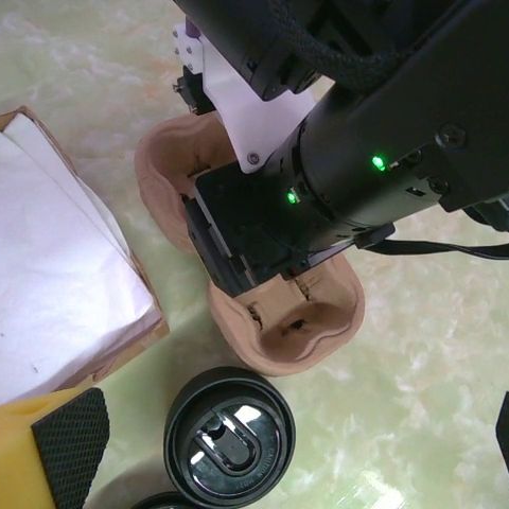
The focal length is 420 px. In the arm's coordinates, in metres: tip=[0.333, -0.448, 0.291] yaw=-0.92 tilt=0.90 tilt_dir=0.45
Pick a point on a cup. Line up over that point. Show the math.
Cup: at (229, 440)
Spot straight below the gripper: (226, 401)
Error right in the picture ≈ 0.005 m
Error up in the picture ≈ -0.024 m
Picture right, in the arm's axes = (cos(yaw), sin(yaw)) = (cos(-0.92), sin(-0.92)) = (0.606, -0.796)
Picture up, in the arm's axes = (-sin(yaw), cos(yaw)) = (0.796, 0.606)
Move = error right × picture right + error up × picture up = 0.005 × (0.606, -0.796) + (-0.024) × (0.796, 0.606) = (-0.016, -0.019) m
New position = tip + move = (0.333, -0.448) + (-0.016, -0.019) = (0.317, -0.467) m
Length of the move = √((-0.016)² + (-0.019)²) = 0.025 m
Lined up already (within 0.02 m)? 0.025 ≥ 0.02, so no
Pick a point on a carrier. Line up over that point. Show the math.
Carrier: at (301, 329)
Spot straight below the gripper: (226, 401)
Error right in the picture ≈ 0.057 m
Error up in the picture ≈ 0.056 m
Picture right, in the arm's axes = (cos(yaw), sin(yaw)) = (cos(-0.92), sin(-0.92)) = (0.606, -0.796)
Picture up, in the arm's axes = (-sin(yaw), cos(yaw)) = (0.796, 0.606)
Move = error right × picture right + error up × picture up = 0.057 × (0.606, -0.796) + 0.056 × (0.796, 0.606) = (0.079, -0.011) m
New position = tip + move = (0.333, -0.448) + (0.079, -0.011) = (0.412, -0.459) m
Length of the move = √(0.079² + (-0.011)²) = 0.080 m
Lined up already (within 0.02 m)? 0.080 ≥ 0.02, so no
